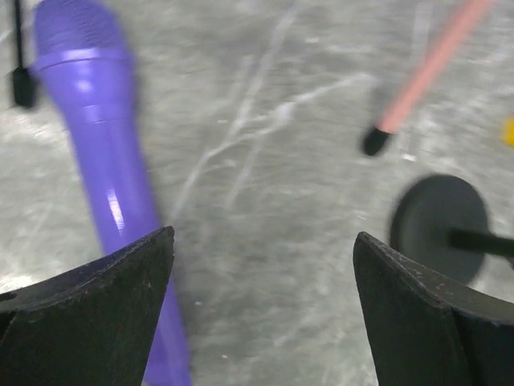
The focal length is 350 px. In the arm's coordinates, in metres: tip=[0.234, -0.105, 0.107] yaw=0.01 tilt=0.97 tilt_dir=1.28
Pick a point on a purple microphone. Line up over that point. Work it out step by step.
Purple microphone: at (83, 68)
Spot straight below the gripper: (212, 222)
Offset right in the picture ≈ -0.076 m
Offset up in the picture ≈ 0.079 m
Picture right, in the arm's axes = (cos(yaw), sin(yaw)) = (cos(0.01), sin(0.01)) = (1.000, 0.010)
Picture up, in the arm's axes = (-sin(yaw), cos(yaw)) = (-0.010, 1.000)
Move = offset right × picture right + offset up × picture up = -0.076 × (1.000, 0.010) + 0.079 × (-0.010, 1.000) = (-0.077, 0.078) m
New position = tip + move = (0.234, -0.105) + (-0.077, 0.078) = (0.157, -0.027) m
Distance to move = √((-0.077)² + 0.078²) = 0.110 m
Lined up to begin with (within 0.02 m)? 0.110 ≥ 0.02, so no
